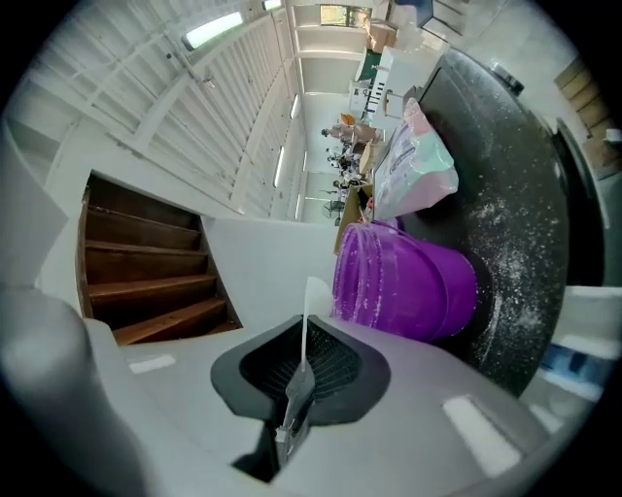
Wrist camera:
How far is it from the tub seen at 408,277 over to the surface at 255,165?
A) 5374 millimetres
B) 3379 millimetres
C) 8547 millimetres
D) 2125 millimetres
B)
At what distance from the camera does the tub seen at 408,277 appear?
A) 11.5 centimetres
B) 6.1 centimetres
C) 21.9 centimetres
A)
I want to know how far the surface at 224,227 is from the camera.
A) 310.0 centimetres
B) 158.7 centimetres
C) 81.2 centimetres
B)
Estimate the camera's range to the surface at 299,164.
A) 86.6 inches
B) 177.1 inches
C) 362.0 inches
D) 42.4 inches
B)
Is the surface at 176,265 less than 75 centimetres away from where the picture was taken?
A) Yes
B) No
B)
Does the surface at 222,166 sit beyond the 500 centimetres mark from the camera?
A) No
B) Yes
A)
